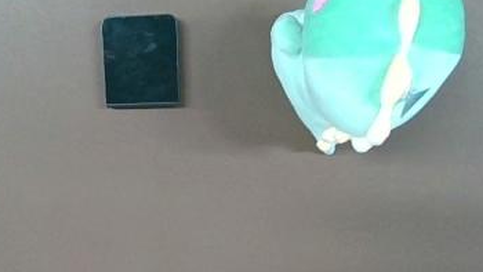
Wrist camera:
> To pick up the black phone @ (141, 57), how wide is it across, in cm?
7.2 centimeters.
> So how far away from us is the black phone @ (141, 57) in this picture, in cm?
51.4 centimeters.
